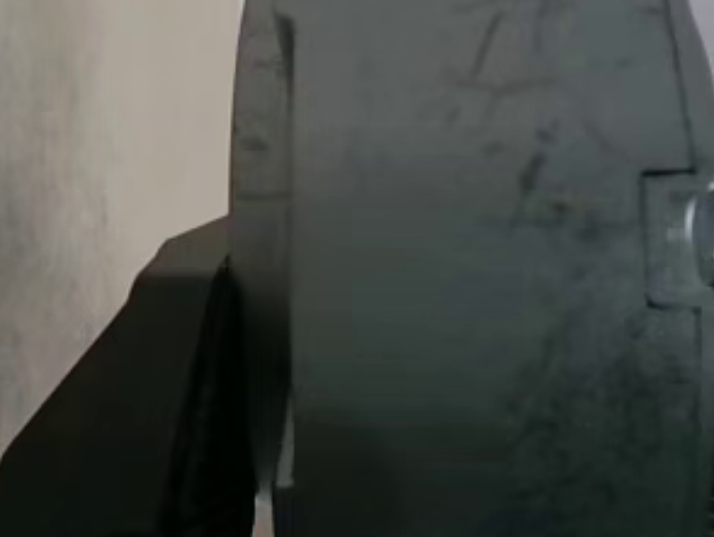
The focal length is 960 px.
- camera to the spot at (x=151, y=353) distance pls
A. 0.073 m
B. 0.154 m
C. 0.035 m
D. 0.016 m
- A
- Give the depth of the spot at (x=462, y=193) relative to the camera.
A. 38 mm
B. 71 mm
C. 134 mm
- B
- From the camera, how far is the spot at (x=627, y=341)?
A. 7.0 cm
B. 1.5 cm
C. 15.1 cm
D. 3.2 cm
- A
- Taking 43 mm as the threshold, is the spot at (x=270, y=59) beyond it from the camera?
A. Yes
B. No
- A
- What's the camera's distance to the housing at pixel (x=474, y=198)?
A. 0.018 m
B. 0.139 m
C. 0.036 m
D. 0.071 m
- D
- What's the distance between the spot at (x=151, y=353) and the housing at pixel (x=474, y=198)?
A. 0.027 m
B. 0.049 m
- A
